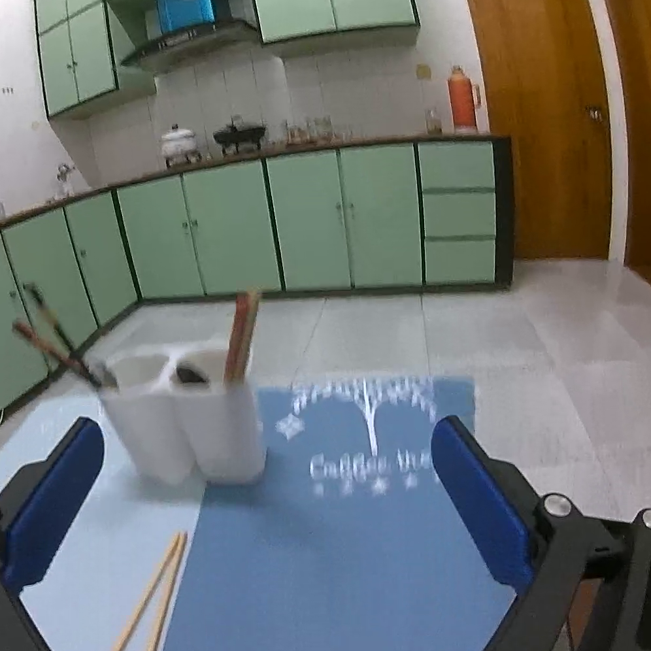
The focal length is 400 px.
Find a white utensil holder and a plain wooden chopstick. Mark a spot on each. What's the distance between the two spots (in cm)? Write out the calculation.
White utensil holder: at (218, 418), depth ~ 33.2 cm
Plain wooden chopstick: at (149, 592), depth ~ 25.4 cm
Offset in the image plane ~ 14.5 cm
Depth offset = 33.2 - 25.4 = 7.8 cm
Straight-line distance = sqrt(offset in the image plane**2 + depth offset**2) = sqrt(14.5**2 + 7.8**2) = 16.5 cm
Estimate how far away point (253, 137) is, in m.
2.059
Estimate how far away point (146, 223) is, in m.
2.178
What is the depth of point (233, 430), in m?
0.339
